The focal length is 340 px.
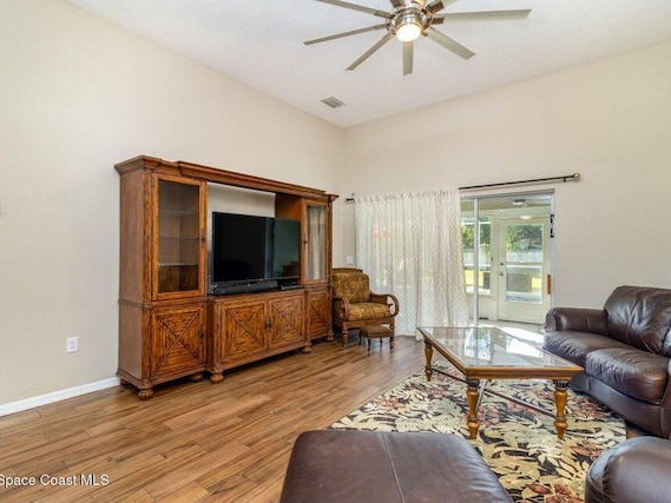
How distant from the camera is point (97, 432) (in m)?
2.22

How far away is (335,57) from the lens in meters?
3.54

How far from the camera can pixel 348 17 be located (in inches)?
115

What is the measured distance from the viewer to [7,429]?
2232mm

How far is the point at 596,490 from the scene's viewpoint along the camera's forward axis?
3.59 ft

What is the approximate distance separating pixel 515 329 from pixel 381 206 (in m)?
2.57

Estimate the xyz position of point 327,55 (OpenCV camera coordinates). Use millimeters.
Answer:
(-91, -2035, 3515)

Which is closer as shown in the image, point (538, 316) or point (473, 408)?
point (473, 408)

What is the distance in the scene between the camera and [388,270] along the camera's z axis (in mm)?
5160

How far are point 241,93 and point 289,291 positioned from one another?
97.5 inches

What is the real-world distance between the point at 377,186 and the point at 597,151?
8.85ft

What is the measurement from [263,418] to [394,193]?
3.69 metres

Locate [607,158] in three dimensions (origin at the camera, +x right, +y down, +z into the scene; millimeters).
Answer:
(2872, -984, 3663)

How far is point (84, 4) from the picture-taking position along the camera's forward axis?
275 centimetres

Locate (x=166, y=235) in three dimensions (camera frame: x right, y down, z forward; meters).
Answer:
(-1.53, -0.15, 3.01)

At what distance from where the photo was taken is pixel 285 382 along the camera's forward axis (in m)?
3.17

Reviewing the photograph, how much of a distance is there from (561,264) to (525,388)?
5.30ft

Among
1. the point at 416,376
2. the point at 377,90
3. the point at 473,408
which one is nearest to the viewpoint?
the point at 473,408

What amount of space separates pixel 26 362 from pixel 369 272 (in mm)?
4067

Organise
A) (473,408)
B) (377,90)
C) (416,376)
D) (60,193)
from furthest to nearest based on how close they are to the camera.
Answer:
(377,90), (416,376), (60,193), (473,408)

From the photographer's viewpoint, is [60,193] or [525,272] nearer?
[60,193]

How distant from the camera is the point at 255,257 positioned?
3743mm

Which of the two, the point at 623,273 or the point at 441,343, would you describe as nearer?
the point at 441,343
